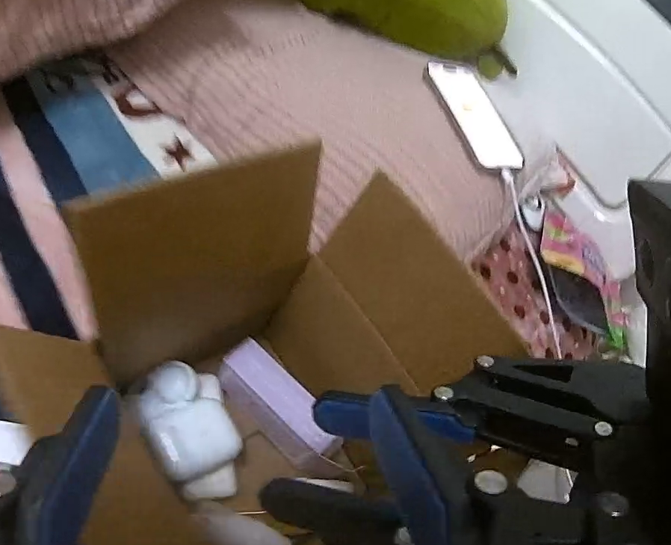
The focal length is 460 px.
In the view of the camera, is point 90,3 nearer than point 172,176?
No

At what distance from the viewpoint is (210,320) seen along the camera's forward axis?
258 millimetres

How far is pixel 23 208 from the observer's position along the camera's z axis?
30.8 cm

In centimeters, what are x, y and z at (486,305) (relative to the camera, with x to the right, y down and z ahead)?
(7.2, 1.5, 20.9)

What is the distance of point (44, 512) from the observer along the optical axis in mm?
61

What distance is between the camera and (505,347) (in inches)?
8.18

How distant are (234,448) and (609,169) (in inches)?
23.31

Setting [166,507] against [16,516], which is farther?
[166,507]

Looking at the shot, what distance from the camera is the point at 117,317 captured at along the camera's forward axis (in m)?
0.19

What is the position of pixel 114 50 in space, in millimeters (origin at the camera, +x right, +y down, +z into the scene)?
(-236, -252, 426)

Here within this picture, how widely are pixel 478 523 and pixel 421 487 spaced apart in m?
0.02

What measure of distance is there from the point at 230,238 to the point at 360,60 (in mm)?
355

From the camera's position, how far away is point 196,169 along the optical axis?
0.18 meters

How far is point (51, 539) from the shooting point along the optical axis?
0.06 metres

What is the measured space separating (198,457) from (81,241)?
14.8 centimetres

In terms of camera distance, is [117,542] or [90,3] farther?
[90,3]

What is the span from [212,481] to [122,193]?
0.18m

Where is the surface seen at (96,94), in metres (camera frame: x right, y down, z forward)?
(-0.242, -0.190, 0.407)

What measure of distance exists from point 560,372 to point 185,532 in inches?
6.62

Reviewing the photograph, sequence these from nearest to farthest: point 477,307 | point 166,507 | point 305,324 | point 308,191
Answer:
point 166,507, point 477,307, point 308,191, point 305,324

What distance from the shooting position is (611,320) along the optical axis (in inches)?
18.67

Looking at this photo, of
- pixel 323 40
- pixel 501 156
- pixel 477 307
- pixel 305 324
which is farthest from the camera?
pixel 323 40

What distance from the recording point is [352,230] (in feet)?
0.81
